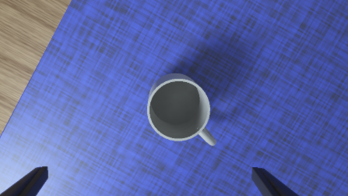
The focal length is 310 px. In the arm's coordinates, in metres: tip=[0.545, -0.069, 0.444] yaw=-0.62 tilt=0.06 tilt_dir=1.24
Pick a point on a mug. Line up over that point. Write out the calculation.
Mug: at (179, 109)
Going straight down, the gripper lands at: (155, 76)
Gap right in the picture ≈ 0.037 m
Gap up in the picture ≈ -0.048 m
Picture right, in the arm's axes = (cos(yaw), sin(yaw)) = (cos(-0.62), sin(-0.62)) = (0.814, -0.581)
Picture up, in the arm's axes = (-sin(yaw), cos(yaw)) = (0.581, 0.814)
Move = gap right × picture right + gap up × picture up = 0.037 × (0.814, -0.581) + (-0.048) × (0.581, 0.814) = (0.002, -0.061) m
Goal = tip + move = (0.545, -0.069) + (0.002, -0.061) = (0.547, -0.130) m
Length of the move = √(0.002² + (-0.061)²) = 0.061 m
Lined up before the move (within 0.02 m)? 0.061 ≥ 0.02, so no
